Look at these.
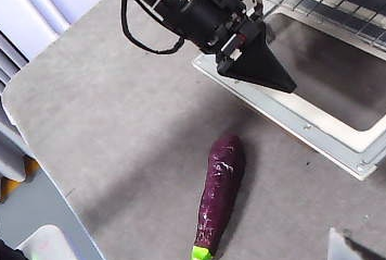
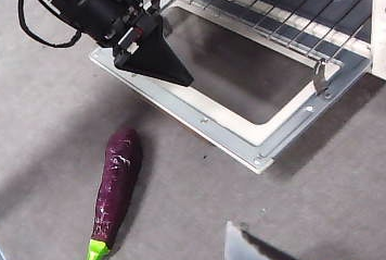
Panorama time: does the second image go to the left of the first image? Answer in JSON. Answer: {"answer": "no"}
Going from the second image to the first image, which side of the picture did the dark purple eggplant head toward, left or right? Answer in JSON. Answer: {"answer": "right"}
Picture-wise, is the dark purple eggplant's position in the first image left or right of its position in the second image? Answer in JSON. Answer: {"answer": "right"}
